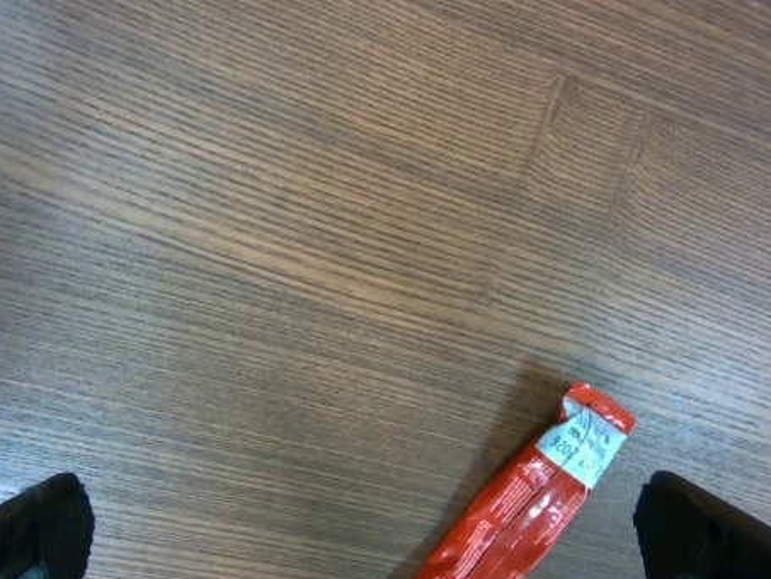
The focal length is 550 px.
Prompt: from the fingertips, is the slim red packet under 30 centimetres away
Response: Yes.

